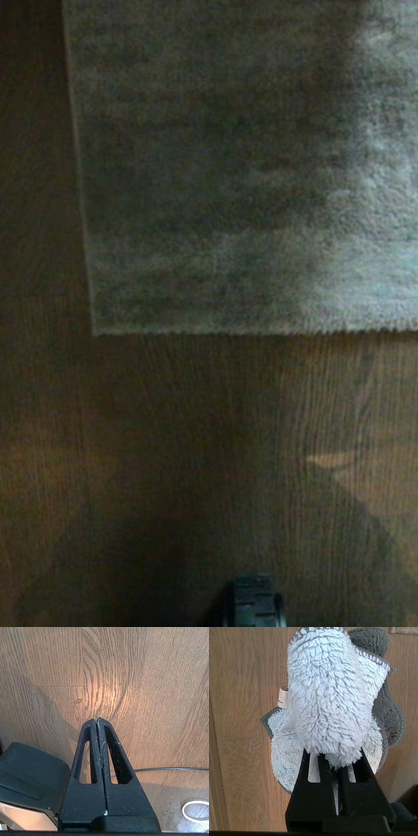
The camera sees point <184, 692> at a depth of 16.7 inches.
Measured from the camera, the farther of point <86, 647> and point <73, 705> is point <73, 705>.
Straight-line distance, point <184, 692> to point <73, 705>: 9.7 inches.
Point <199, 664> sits 15.3 inches from the camera.
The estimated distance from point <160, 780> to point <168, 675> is 13.8 inches.
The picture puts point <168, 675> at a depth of 15.8 inches.
